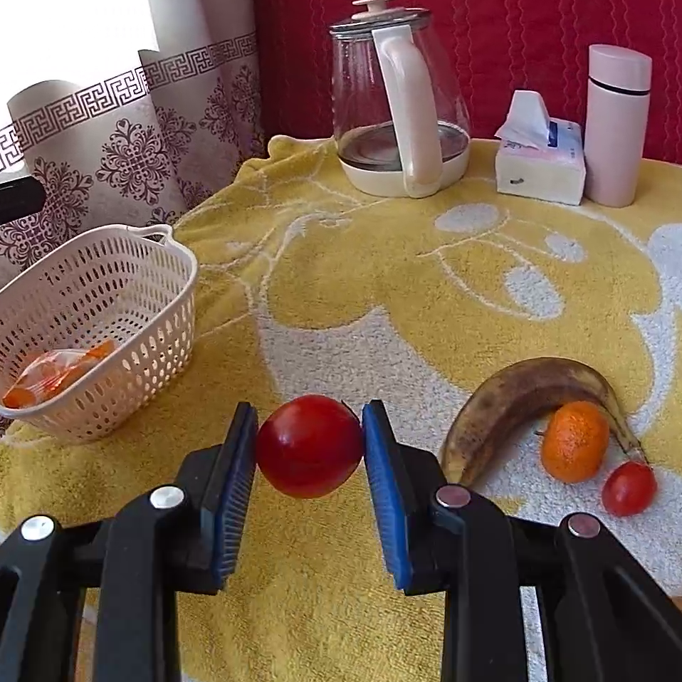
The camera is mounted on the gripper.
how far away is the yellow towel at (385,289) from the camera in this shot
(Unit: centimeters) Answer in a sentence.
From the lens, the yellow towel at (385,289) is about 32.5 centimeters away.
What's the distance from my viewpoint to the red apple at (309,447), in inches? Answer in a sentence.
The red apple at (309,447) lies at roughly 4.3 inches from the camera.
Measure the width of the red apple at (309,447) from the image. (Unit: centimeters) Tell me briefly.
The red apple at (309,447) is approximately 3.0 centimeters in width.
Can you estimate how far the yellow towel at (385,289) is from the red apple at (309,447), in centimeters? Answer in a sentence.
A string stretched from the red apple at (309,447) to the yellow towel at (385,289) would measure 22.9 centimeters.
